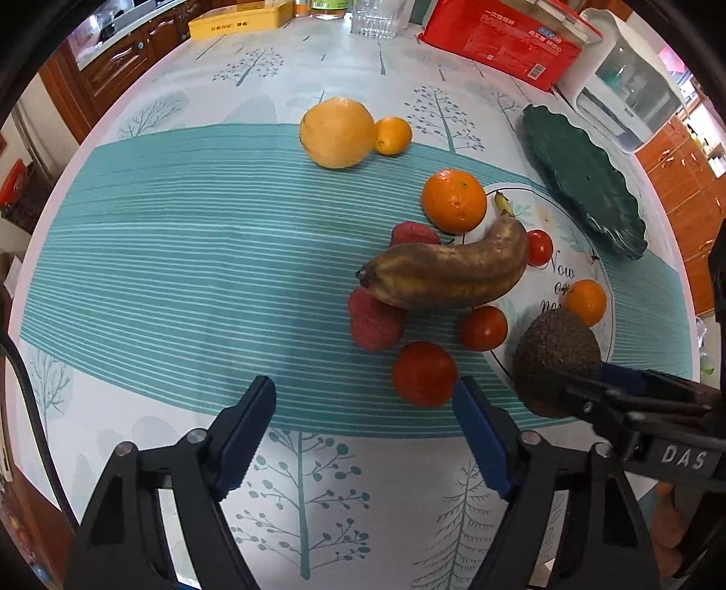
Is pixel (298,150) farther from the camera than the brown banana at (447,272), or is it the other way around? pixel (298,150)
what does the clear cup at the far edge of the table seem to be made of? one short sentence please it looks like it's made of clear glass or plastic.
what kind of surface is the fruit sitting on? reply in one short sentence it's on a table with a white and teal covering that has tree drawings on it.
What is the distance between the camera and pixel (368,239)? (Unit: cm) Number only. 17.6
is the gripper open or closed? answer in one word open
what is distance of the yellow pomelo-like fruit at (337,133) to the camera
(Unit: cm) Number only. 15.1
